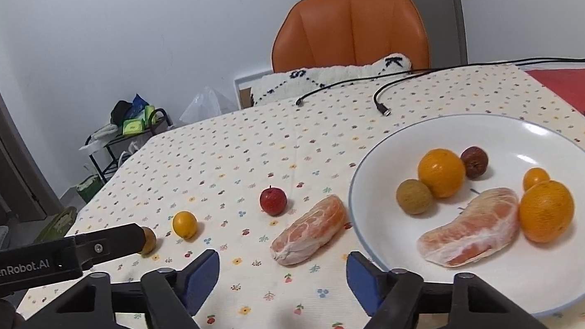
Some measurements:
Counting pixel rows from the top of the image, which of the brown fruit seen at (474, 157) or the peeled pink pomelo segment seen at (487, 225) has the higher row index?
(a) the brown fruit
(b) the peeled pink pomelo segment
(b) the peeled pink pomelo segment

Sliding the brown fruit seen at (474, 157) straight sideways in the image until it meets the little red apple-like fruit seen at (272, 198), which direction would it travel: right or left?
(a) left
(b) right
(a) left

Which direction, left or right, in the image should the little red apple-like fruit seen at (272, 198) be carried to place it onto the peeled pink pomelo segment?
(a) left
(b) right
(b) right

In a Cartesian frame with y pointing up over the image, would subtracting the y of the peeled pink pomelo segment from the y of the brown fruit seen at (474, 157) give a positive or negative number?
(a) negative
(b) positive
(b) positive

